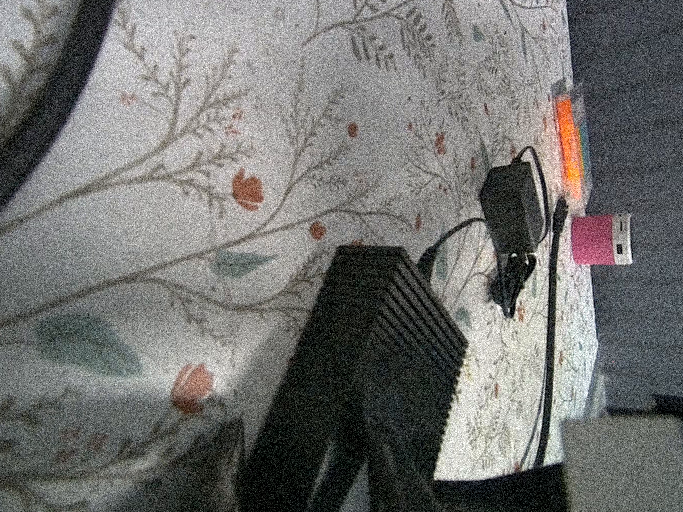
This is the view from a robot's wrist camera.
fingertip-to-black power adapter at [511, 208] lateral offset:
Right: 14cm
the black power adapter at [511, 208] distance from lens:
23cm
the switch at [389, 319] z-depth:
11cm
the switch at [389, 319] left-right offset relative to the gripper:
Right: 3cm
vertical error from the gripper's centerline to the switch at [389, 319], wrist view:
Up: 2cm
